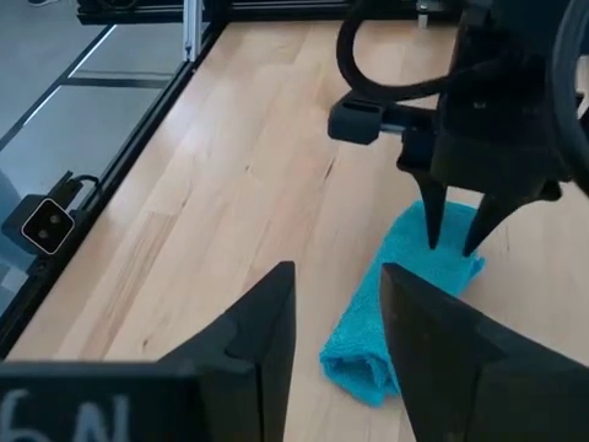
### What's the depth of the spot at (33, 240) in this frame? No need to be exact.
14 in

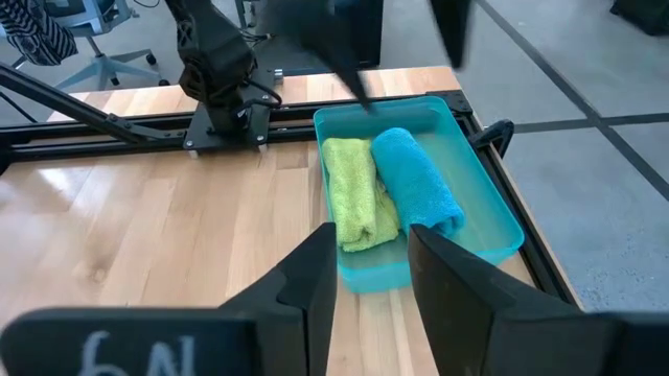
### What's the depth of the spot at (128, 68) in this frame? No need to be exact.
91 in

